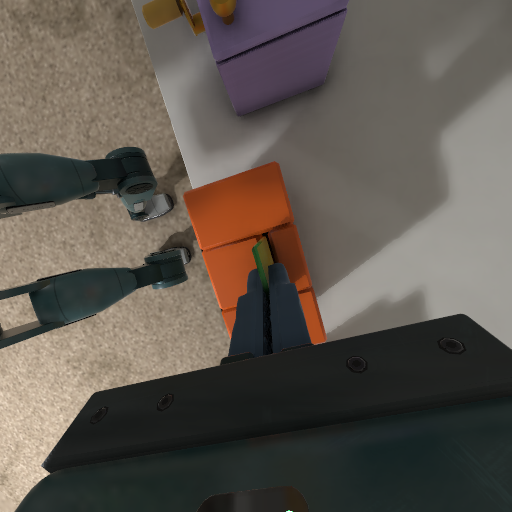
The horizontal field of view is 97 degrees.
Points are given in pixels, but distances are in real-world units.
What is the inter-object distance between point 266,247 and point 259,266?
0.059 meters

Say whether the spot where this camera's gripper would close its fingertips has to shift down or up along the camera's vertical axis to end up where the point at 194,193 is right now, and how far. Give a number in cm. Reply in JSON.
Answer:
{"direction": "up", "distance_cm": 7.1}

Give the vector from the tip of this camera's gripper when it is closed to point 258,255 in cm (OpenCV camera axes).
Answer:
(-0.8, -1.6, -3.1)

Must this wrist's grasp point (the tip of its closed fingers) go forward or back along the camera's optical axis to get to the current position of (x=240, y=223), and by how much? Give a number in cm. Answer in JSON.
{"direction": "forward", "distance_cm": 4.6}

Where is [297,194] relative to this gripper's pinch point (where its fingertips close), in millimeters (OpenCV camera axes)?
(45, -95, 138)

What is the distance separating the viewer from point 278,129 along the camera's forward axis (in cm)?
28.0

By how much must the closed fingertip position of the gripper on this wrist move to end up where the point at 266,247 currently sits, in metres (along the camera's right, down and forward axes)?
(-0.001, -0.022, 0.026)

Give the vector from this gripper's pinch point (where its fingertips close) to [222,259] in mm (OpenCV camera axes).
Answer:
(-40, -12, 53)

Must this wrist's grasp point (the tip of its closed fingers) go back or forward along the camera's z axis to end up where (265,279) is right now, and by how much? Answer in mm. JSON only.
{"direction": "back", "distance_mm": 30}

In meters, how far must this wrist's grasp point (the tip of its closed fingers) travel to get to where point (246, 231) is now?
0.062

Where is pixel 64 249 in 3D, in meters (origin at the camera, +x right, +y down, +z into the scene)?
(-0.993, -0.034, 1.160)

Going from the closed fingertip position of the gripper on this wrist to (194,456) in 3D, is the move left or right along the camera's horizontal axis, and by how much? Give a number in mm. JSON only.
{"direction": "left", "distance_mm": 22}

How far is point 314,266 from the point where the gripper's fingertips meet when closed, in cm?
16.5

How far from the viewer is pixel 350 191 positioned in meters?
0.282

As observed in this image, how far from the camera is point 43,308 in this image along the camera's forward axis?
0.452 m

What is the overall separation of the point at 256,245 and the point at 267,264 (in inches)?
1.02

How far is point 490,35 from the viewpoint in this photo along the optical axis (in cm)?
24.3

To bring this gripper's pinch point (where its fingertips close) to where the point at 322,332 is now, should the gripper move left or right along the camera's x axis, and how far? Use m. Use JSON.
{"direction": "right", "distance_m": 0.052}

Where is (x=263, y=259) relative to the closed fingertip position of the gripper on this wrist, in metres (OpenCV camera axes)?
(-0.005, -0.013, -0.016)

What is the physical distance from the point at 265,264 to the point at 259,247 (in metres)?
0.013
